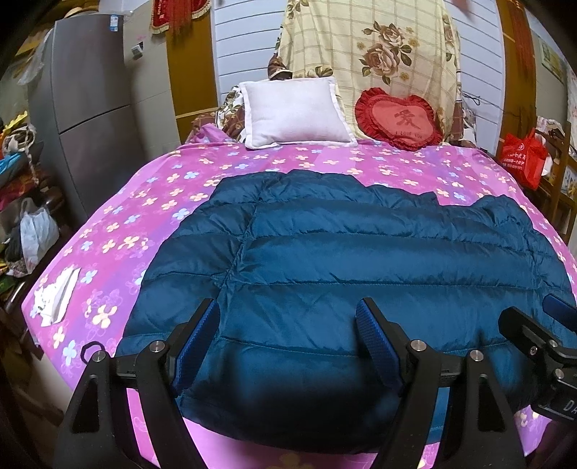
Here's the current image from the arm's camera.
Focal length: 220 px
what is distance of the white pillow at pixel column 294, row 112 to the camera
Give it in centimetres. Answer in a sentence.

The distance between the lens and the white pillow at pixel column 294, row 112 is 73.1 centimetres.

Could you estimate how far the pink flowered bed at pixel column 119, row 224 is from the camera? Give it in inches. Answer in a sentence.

The pink flowered bed at pixel column 119, row 224 lies at roughly 16.1 inches from the camera.

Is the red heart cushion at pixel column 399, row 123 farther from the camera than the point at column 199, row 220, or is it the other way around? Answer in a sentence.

Comparing the red heart cushion at pixel column 399, row 123 with the point at column 199, row 220, the object at greater depth is the red heart cushion at pixel column 399, row 123.

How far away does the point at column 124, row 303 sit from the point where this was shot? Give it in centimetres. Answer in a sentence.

In camera coordinates, the point at column 124, row 303 has a depth of 24.1 centimetres.

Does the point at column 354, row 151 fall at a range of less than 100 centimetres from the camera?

yes

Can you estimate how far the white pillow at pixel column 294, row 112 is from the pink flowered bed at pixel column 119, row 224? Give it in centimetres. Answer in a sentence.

The 3D distance between the pink flowered bed at pixel column 119, row 224 and the white pillow at pixel column 294, row 112 comes to 69.0 centimetres.

